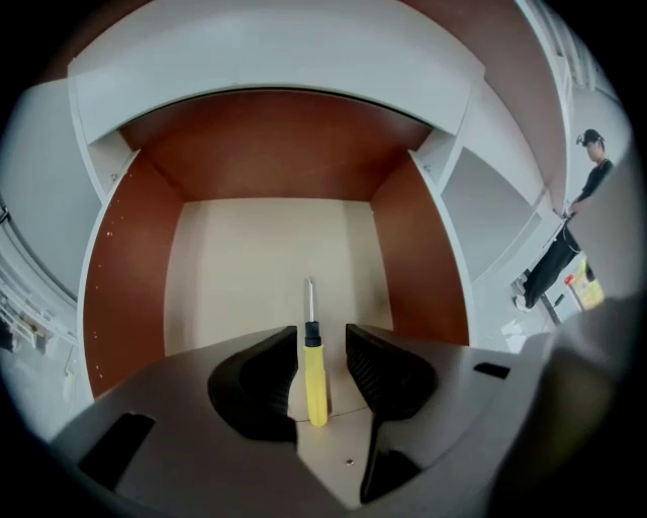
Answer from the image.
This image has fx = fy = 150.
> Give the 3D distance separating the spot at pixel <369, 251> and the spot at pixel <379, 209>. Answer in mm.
Roughly 56 mm in a straight line.
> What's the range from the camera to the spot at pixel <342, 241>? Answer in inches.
Depth: 7.2 in.
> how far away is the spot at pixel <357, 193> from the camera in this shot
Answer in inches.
Somewhere near 7.6 in.
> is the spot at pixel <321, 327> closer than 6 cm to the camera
no
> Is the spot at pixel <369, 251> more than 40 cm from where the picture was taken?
no
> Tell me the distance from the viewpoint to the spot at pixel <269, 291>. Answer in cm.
Depth: 15.1 cm.
